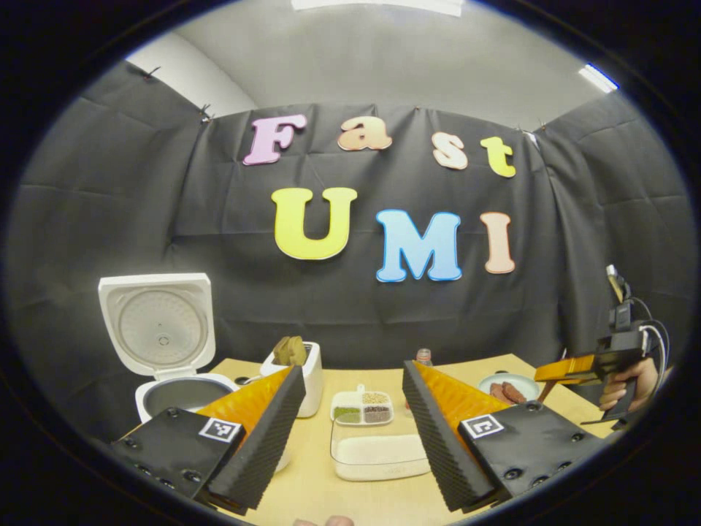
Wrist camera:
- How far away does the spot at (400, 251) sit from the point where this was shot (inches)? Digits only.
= 37.5
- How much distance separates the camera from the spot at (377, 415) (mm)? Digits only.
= 514
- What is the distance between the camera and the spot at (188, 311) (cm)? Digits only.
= 41.7
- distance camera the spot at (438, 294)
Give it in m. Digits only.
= 0.936
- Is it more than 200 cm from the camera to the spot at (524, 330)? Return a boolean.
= false
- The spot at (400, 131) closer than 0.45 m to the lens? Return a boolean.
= false
